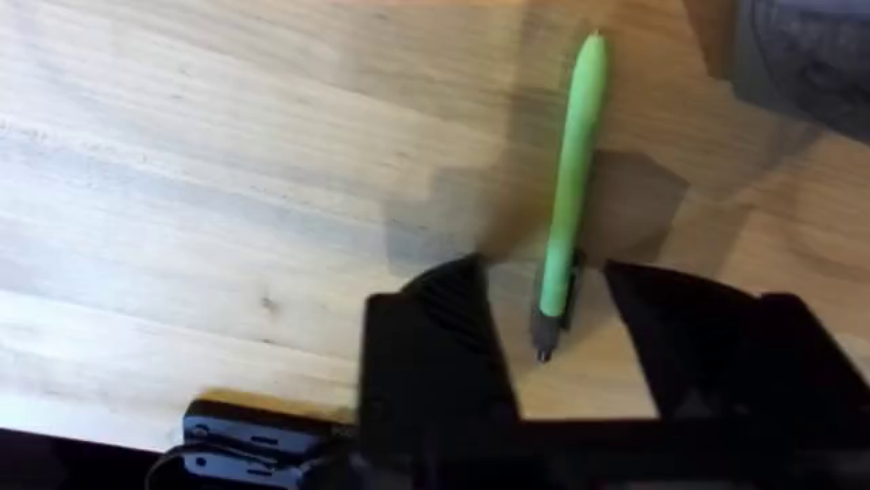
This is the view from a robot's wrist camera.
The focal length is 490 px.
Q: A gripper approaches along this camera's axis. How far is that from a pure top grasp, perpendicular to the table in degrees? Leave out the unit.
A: 36
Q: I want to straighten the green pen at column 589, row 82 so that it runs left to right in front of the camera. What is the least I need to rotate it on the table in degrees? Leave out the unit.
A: 89
